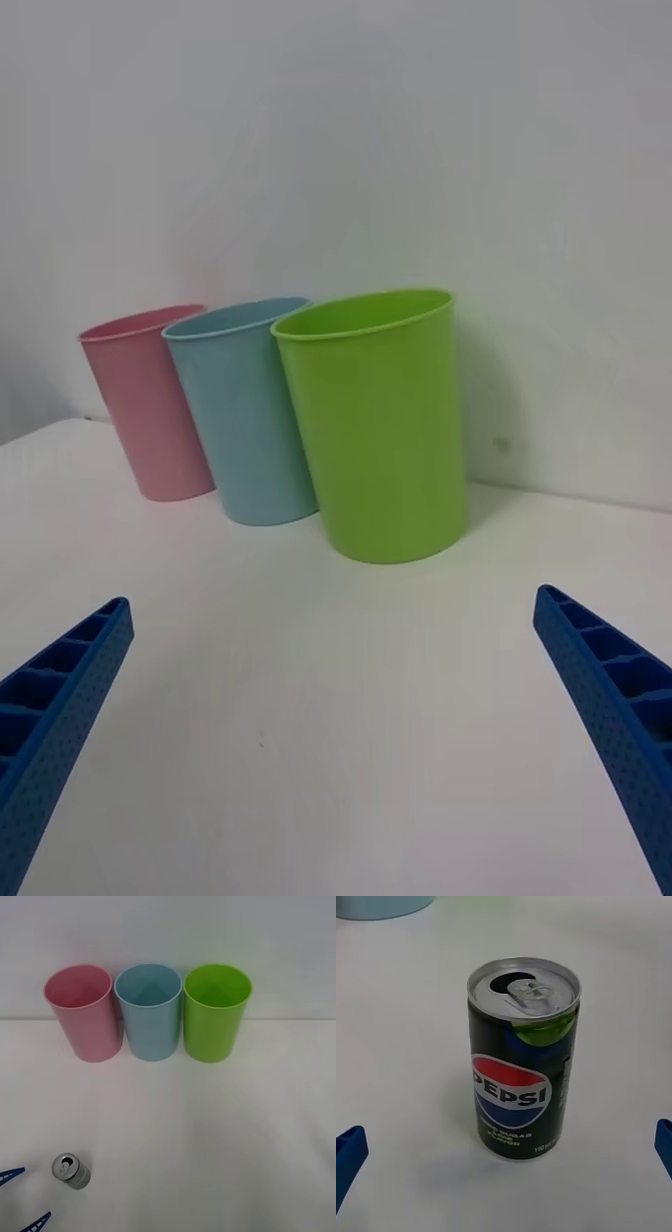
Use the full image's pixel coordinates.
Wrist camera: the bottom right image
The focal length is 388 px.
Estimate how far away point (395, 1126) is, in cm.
23.8
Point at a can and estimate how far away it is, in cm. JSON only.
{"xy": [522, 1062], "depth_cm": 17.2}
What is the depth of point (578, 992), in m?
0.17
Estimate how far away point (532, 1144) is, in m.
0.21
